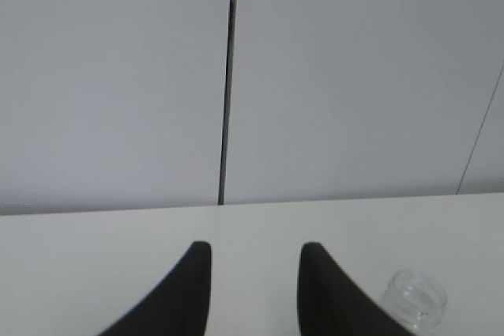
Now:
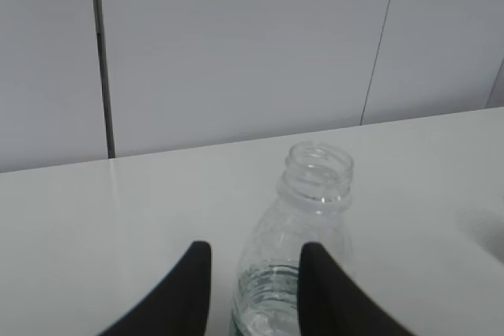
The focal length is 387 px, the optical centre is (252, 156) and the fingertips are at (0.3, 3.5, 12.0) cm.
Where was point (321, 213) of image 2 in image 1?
[417, 327]
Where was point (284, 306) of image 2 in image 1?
out of view
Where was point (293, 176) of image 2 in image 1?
[394, 294]
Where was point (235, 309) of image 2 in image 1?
out of view
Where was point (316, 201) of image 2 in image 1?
[413, 316]
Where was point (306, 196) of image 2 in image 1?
[404, 311]
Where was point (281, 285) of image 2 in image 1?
out of view
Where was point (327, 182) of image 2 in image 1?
[423, 305]
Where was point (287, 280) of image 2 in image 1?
out of view
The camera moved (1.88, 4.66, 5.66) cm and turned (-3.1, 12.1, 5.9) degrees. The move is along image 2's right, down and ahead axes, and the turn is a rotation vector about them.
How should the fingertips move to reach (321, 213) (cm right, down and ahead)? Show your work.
Same point in image 1: (417, 327)
Lens distortion: small
Corrected for the turn = (417, 327) rotated by (3.1, -12.1, -5.9) degrees = (339, 280)
Shift in y = 280 - 213 = 67 px
Pixels from centre = 280 - 156 = 124 px
Depth = (focal length * move down - pixels from centre * move ahead) / shift = (387 * 4.66 - 124 * 5.66) / 67 = (1803.42 - 701.84) / 67 = 1101.58 / 67 = 16.4 cm
Right of the camera = (x - centre x) * depth / focal length = (321 - 252) * 16.4 / 387 = 2.9 cm
Down from the camera = (y - centre y) * depth / focal length = (213 - 156) * 16.4 / 387 = 2.4 cm
From the fingertips = (right, down, depth) - fingertips = (2.9, 2.4, 16.4) - (0.3, 3.5, 12.0) = (2.6, -1.1, 4.4) cm
Between the fingers? no
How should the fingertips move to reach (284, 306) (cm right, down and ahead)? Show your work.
Same point in image 1: out of view, so can't triangulate
Depth by eye ~ 18.1 cm
Right of the camera = (x - centre x) * depth / focal length = (284 - 252) * 18.1 / 387 = 1.5 cm
Down from the camera = (y - centre y) * depth / focal length = (306 - 156) * 18.1 / 387 = 7.0 cm
From the fingertips = (right, down, depth) - fingertips = (1.5, 7.0, 18.1) - (0.3, 3.5, 12.0) = (1.2, 3.5, 6.1) cm
Between the fingers? no
